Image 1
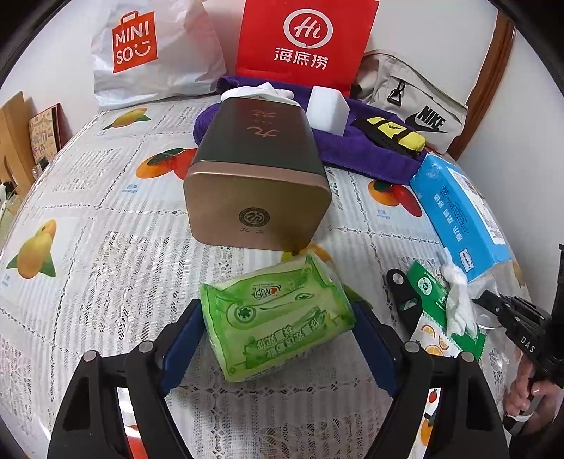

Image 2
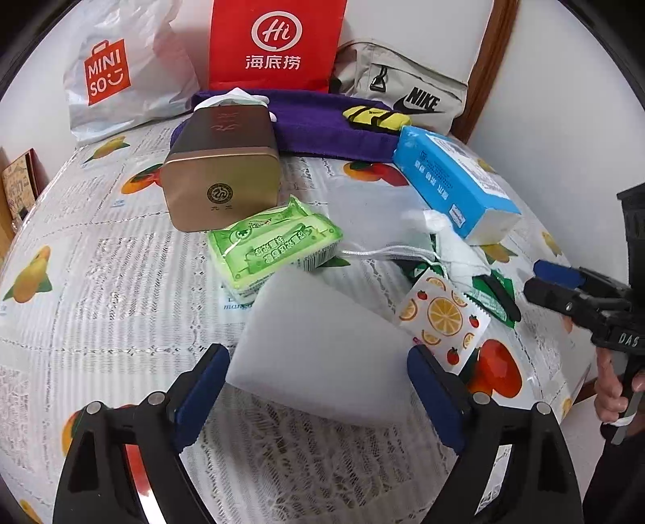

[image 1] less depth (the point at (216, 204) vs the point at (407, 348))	The point at (407, 348).
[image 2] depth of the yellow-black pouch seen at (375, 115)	0.316 m.
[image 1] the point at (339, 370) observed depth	0.112 m.
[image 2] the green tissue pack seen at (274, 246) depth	0.132 m.
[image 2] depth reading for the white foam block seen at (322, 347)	0.102 m.
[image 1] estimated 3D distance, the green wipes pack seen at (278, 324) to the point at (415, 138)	0.338 m.
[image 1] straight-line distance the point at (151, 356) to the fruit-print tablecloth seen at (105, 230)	0.122 m.
